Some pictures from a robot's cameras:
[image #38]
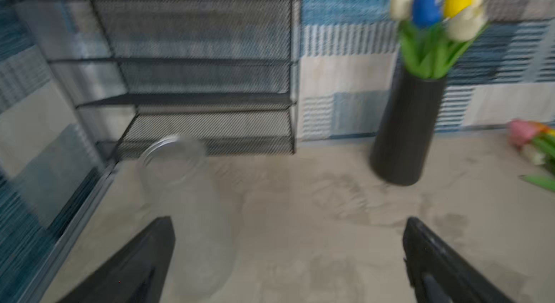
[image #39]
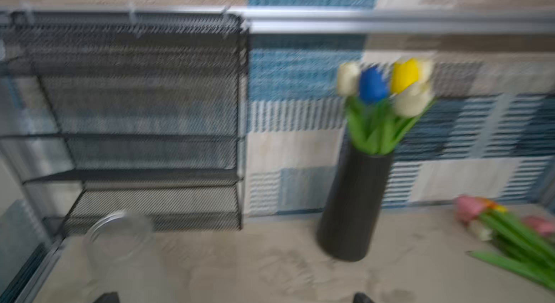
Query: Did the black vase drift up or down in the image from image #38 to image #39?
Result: Down.
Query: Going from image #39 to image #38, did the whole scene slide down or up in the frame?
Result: Up.
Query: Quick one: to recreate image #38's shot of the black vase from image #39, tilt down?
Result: Yes.
